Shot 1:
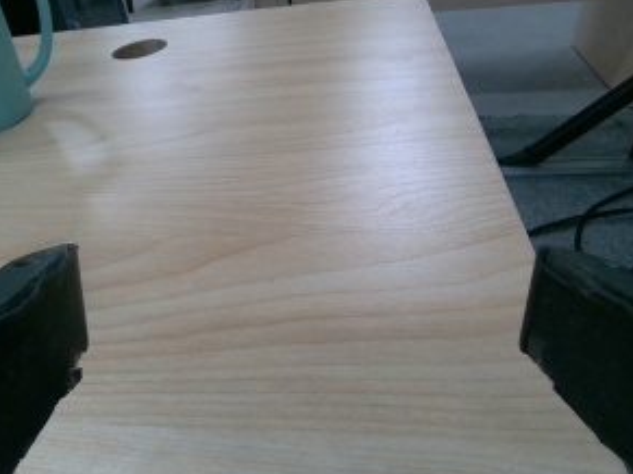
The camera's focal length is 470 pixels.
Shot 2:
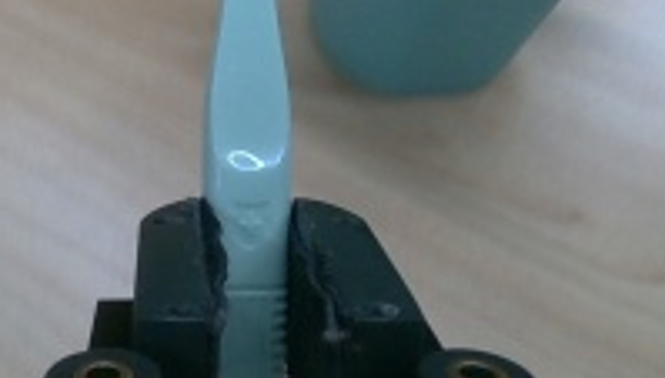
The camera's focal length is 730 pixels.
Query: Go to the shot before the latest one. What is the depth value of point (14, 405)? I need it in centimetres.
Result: 6.3
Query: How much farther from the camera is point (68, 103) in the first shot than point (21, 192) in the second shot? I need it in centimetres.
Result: 11.0
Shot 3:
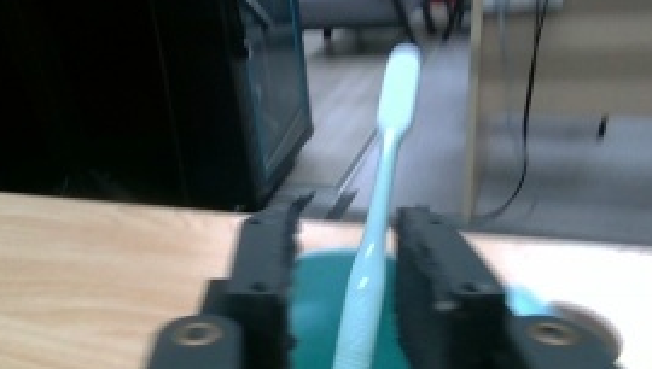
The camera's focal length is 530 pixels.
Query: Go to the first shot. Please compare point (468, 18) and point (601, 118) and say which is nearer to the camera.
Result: point (601, 118)
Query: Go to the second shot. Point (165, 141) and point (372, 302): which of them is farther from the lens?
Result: point (165, 141)
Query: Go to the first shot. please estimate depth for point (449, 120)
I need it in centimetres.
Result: 26.1
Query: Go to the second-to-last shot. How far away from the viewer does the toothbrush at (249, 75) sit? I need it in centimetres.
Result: 9.9
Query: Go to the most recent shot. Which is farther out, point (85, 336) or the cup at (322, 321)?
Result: point (85, 336)
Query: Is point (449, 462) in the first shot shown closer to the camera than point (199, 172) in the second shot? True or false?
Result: true
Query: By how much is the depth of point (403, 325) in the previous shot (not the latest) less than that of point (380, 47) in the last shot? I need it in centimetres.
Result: 347.8
